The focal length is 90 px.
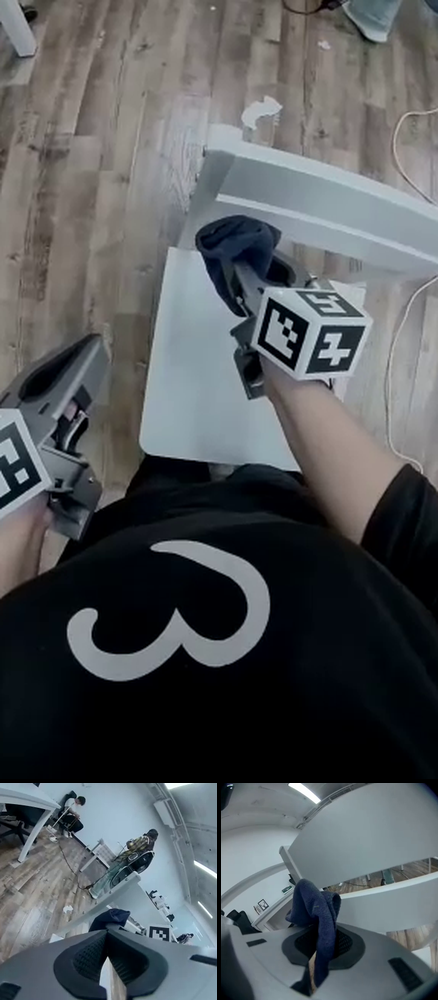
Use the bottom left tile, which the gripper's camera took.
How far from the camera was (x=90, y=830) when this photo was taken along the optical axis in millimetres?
2679

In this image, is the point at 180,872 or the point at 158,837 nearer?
the point at 158,837

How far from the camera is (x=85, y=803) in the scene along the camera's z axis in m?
1.951

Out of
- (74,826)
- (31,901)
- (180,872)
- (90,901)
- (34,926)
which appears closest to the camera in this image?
(34,926)

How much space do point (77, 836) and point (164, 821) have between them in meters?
3.042

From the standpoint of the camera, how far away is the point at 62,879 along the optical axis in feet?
4.111

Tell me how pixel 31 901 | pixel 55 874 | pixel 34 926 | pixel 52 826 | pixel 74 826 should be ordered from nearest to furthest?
pixel 34 926 → pixel 31 901 → pixel 55 874 → pixel 52 826 → pixel 74 826

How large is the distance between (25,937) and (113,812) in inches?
138.41

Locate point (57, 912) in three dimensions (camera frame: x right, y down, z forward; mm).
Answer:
(-530, 221, 895)

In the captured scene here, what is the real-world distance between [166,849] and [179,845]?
21.88 inches

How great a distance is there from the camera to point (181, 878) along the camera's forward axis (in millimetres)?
4322

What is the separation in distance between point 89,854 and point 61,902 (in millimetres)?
2369

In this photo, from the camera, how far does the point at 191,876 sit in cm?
364.5

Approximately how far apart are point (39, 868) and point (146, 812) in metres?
3.549

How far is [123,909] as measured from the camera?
1.034 ft

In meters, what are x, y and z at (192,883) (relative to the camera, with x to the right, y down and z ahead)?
(4.304, -0.345, 3.875)

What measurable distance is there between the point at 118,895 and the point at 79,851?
2.556m

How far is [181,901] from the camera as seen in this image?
5481mm

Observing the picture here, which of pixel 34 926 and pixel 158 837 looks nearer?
pixel 34 926

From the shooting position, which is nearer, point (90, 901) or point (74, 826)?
point (90, 901)

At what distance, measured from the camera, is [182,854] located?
10.134 ft

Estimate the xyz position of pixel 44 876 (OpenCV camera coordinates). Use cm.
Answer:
(-78.1, -18.1, 100.9)

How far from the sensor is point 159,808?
2.169 m
